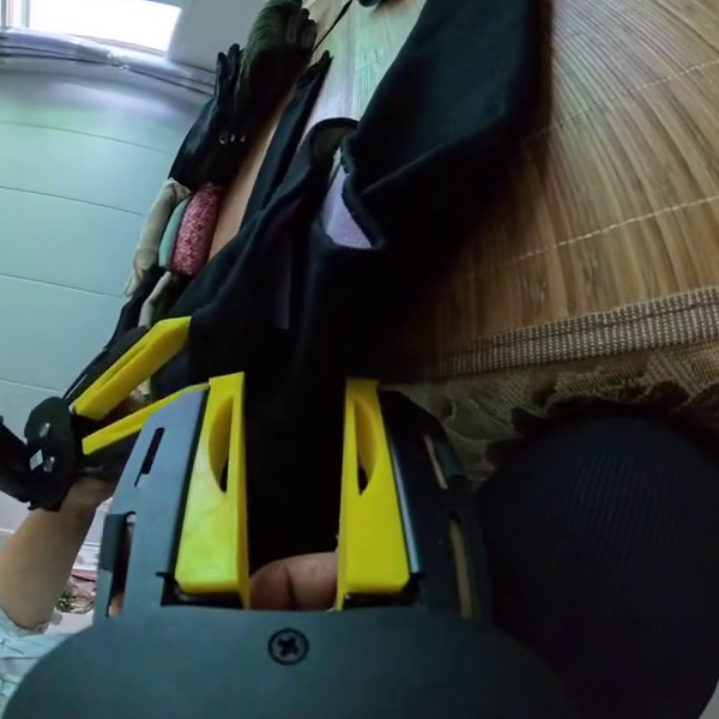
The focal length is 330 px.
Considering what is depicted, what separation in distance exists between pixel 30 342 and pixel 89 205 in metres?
0.95

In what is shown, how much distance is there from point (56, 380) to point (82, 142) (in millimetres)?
1701

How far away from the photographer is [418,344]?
7.61 inches

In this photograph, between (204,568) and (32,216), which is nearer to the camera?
(204,568)

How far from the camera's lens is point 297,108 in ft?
1.61

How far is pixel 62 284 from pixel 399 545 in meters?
2.21

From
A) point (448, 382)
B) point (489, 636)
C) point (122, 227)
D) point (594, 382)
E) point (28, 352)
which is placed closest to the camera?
point (489, 636)

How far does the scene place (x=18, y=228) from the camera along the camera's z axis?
1228 millimetres

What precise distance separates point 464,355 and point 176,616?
0.16m

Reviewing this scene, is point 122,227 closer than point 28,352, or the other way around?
point 28,352

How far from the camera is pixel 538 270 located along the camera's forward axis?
5.55 inches

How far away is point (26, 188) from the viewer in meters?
1.26

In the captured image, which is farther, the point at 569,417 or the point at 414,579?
the point at 569,417

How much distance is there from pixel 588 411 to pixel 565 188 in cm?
10.1

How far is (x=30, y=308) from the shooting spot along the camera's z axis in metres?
1.26

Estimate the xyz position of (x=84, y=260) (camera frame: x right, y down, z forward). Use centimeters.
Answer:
(-158.9, -64.3, 149.7)

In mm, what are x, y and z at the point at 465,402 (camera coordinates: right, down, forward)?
(59, 22, 181)

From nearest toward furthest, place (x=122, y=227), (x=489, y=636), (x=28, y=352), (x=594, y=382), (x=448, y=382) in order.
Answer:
1. (x=489, y=636)
2. (x=594, y=382)
3. (x=448, y=382)
4. (x=28, y=352)
5. (x=122, y=227)

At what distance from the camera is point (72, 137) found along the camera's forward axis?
1.47 meters

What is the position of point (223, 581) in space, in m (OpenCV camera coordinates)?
(-0.025, 0.043, 0.052)

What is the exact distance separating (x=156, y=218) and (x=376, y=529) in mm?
1247

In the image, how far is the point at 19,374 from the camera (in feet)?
3.88

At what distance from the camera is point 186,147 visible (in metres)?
0.92
